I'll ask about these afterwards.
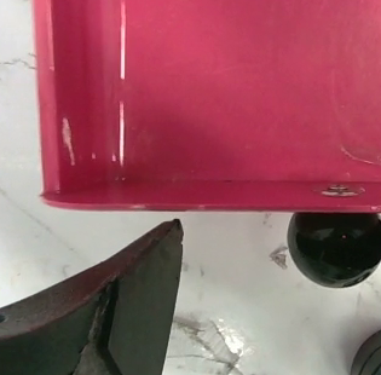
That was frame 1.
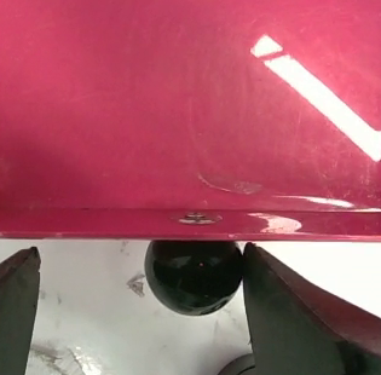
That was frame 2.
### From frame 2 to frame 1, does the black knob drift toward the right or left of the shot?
right

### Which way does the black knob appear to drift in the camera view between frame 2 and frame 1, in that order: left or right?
right

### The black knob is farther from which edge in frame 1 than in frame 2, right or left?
left

